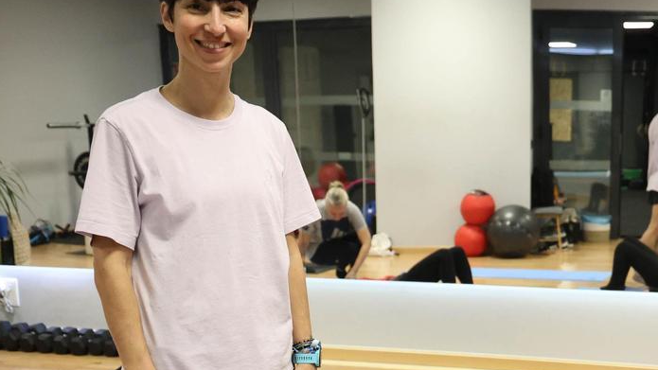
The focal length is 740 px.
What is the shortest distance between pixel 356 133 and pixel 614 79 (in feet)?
3.83

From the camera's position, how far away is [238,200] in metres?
1.05

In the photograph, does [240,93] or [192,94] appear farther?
[240,93]

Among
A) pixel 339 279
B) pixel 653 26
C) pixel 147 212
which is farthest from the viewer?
pixel 339 279

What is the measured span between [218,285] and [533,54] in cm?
249

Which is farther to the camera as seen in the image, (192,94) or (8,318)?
(8,318)

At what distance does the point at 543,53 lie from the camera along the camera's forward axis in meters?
3.17

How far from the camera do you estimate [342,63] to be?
135 inches

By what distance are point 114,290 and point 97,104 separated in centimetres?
305

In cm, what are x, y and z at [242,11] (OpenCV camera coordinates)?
(-12, -25, 107)

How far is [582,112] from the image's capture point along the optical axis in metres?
3.19

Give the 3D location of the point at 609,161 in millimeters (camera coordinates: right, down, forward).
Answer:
(1214, -103, 3175)

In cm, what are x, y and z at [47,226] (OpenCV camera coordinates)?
(-153, 23, 408)

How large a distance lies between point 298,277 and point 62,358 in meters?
2.95

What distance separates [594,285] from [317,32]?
1.69 meters

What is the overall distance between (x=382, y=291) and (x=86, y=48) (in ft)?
6.48

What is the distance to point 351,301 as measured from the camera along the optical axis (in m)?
3.54

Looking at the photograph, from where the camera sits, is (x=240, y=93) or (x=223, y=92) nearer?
(x=223, y=92)

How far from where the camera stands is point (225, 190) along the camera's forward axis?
1.04 meters

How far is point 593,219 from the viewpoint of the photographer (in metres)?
3.25

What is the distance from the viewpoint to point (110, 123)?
1.00 metres

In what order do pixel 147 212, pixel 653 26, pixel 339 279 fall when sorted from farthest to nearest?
pixel 339 279 → pixel 653 26 → pixel 147 212

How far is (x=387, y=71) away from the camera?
3.35 metres
